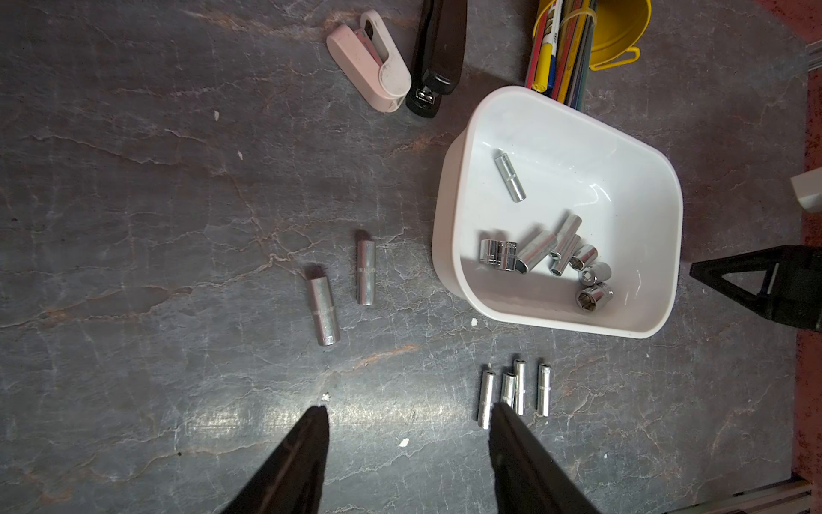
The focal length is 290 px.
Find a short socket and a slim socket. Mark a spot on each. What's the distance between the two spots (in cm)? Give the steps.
Short socket: pixel (592, 298), depth ~ 30.6 cm
Slim socket: pixel (503, 163), depth ~ 28.0 cm
Offset across the image ~ 16.3 cm
Depth offset = 30.6 - 28.0 = 2.6 cm
Distance = sqrt(offset across the image**2 + depth offset**2) = sqrt(16.3**2 + 2.6**2) = 16.5 cm
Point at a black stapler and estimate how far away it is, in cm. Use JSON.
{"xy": [441, 34], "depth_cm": 21.9}
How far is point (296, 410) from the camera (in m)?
0.221
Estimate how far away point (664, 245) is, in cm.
28.6
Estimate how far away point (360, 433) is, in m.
0.237
